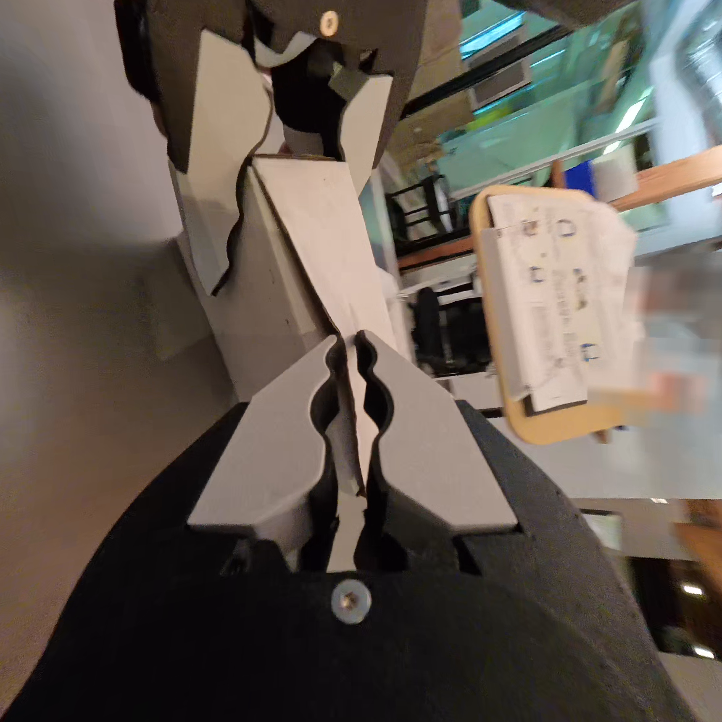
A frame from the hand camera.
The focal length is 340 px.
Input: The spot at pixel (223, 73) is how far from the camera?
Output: The spot at pixel (223, 73) has a depth from the camera of 4.2 inches.
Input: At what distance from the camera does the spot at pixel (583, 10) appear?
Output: From the lens, the spot at pixel (583, 10) is about 2.5 inches away.
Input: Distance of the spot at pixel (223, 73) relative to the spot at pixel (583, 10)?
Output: The spot at pixel (223, 73) lies at a distance from the spot at pixel (583, 10) of about 3.8 inches.
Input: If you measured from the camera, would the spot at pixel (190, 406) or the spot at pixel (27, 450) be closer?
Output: Looking at the spot at pixel (190, 406) and the spot at pixel (27, 450), the camera sits closer to the spot at pixel (27, 450).
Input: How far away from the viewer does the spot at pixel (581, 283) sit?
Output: The spot at pixel (581, 283) has a depth from the camera of 19.0 inches.
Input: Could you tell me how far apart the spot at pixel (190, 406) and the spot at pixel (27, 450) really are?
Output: The distance separating the spot at pixel (190, 406) and the spot at pixel (27, 450) is roughly 2.9 inches.
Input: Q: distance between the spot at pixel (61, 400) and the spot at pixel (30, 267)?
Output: Taking depth into account, the spot at pixel (61, 400) and the spot at pixel (30, 267) are 2.2 inches apart.
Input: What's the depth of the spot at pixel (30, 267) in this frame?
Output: In this image, the depth of the spot at pixel (30, 267) is roughly 5.4 inches.
